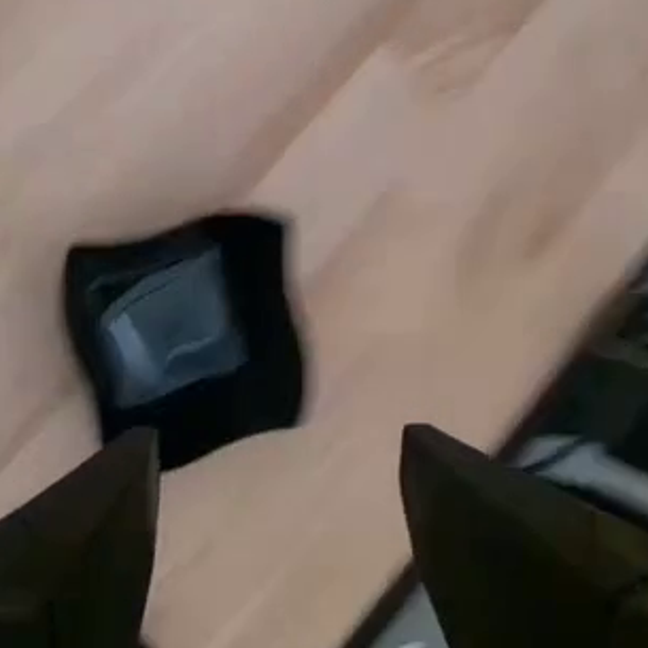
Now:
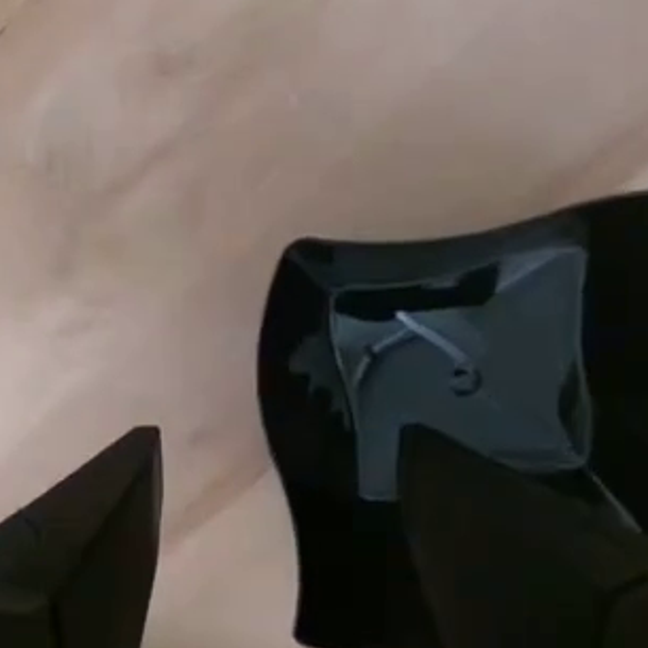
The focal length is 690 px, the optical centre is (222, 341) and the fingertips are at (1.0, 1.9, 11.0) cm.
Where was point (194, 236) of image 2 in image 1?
[5, 258]
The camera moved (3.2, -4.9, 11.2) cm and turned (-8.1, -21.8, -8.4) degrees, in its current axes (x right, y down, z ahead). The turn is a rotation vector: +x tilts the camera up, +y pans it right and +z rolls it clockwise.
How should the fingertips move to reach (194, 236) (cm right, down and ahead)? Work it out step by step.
Same point in image 1: (5, 258)
Lens distortion: small
With the camera's turn undone = (5, 258) rotated by (8.1, 21.8, 8.4) degrees = (293, 150)
Parallax in x = 293 - 194 = 99 px
Pixels from centre = 293 - 222 = 71 px
Depth = (focal length * move right - pixels from centre * move ahead) / parallax = (690 * 3.2 - 71 * 11.2) / 99 = (2208 - 795.2) / 99 = 1412.8 / 99 = 14.3 cm
Right of the camera = (x - centre x) * depth / focal length = (194 - 222) * 14.3 / 690 = -0.6 cm
Down from the camera = (y - centre y) * depth / focal length = (236 - 341) * 14.3 / 690 = -2.2 cm
From the fingertips = (right, down, depth) - fingertips = (-0.6, -2.2, 14.3) - (1.0, 1.9, 11.0) = (-1.6, -4.1, 3.3) cm
Would the fingertips close on that exact spot? no
